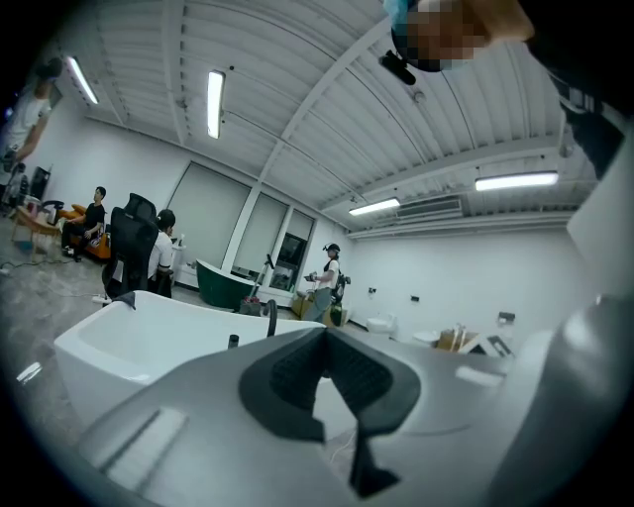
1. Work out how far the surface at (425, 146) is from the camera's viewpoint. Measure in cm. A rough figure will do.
140cm
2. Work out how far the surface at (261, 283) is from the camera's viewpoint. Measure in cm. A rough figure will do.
318cm
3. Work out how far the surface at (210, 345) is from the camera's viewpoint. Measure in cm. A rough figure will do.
48cm
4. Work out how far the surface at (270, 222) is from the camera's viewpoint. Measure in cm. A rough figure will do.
334cm
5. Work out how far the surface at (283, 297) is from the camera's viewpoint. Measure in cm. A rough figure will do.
342cm
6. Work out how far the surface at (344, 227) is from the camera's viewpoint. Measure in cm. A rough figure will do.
444cm
